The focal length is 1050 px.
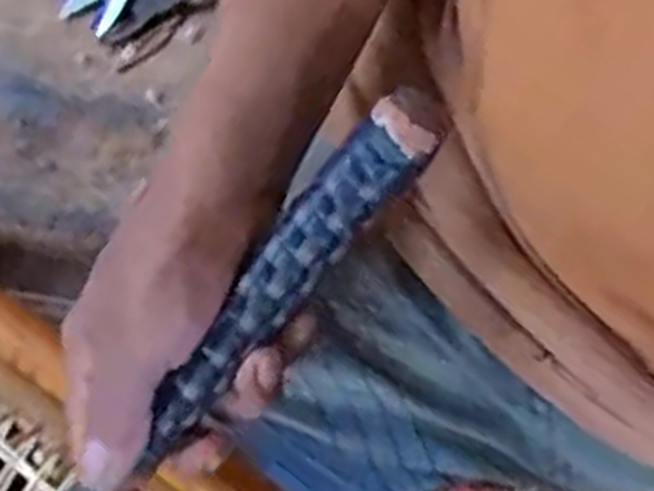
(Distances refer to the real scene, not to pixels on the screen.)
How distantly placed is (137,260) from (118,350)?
32 mm

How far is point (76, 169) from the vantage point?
0.60 m

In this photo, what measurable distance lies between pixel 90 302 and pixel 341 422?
143 mm

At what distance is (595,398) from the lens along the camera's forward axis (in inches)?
16.37

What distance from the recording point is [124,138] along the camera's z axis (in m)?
0.60

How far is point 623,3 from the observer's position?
1.020ft

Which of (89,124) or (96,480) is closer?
(96,480)

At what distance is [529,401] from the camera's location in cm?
45.0

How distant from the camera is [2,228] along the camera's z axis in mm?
595

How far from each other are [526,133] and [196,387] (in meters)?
0.15

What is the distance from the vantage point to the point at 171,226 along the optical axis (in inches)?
14.40

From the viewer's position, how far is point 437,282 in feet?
1.43

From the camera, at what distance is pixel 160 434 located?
15.08 inches

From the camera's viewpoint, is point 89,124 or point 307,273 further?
point 89,124

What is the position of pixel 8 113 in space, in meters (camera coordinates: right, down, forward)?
(-0.186, -0.077, 0.611)

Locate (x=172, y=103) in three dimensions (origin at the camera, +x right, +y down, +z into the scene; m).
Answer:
(-0.090, -0.083, 0.610)

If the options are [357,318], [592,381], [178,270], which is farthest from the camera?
[357,318]

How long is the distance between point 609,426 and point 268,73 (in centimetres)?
18.9

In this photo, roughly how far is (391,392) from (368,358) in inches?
0.73

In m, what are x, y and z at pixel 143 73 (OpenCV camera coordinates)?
(-0.107, -0.101, 0.611)

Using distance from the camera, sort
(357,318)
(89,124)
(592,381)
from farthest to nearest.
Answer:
(89,124)
(357,318)
(592,381)

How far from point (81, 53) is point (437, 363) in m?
0.30

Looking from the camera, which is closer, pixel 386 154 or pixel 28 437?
pixel 386 154
